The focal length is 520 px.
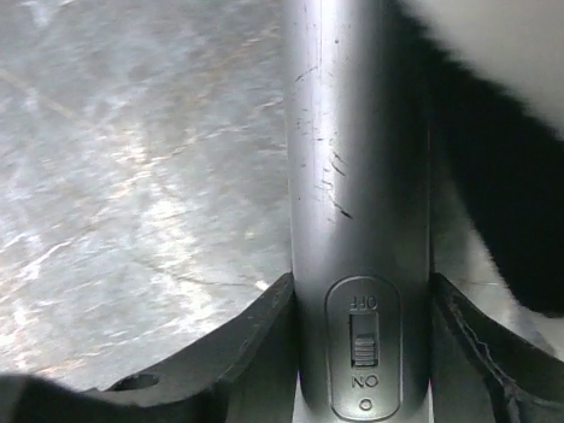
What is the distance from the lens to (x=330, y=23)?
4.18 inches

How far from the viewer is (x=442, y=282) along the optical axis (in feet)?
0.410

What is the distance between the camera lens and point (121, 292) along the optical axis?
0.531ft

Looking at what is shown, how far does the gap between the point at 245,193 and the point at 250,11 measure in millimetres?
47

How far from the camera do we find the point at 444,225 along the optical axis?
0.462ft

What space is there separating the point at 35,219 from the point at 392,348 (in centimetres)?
10.5

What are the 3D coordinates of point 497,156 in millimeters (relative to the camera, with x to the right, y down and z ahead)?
(54, -14, 125)

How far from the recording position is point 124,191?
15.1 centimetres

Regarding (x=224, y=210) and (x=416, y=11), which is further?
(x=224, y=210)

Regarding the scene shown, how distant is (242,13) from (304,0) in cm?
2.7

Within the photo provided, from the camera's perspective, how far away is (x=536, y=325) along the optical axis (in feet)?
0.470

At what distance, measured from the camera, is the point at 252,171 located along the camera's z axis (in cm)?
14.4

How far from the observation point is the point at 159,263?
0.157 m

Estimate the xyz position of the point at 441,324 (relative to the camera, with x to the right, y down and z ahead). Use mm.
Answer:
(33, 23, 104)

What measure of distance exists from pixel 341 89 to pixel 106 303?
0.326ft

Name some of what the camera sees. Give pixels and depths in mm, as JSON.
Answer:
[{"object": "grey marbled table", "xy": [63, 111], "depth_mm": 145}, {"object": "recessed slide switch", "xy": [363, 347], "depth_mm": 118}, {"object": "silver-grey microphone", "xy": [357, 150], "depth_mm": 110}]

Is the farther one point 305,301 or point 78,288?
point 78,288

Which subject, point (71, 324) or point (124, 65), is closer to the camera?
point (124, 65)
